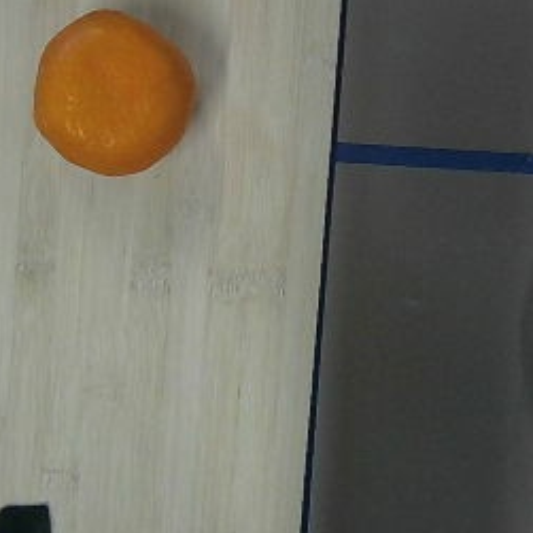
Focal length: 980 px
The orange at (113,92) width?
approx. 7.0 cm
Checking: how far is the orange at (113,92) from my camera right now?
approx. 42.1 cm
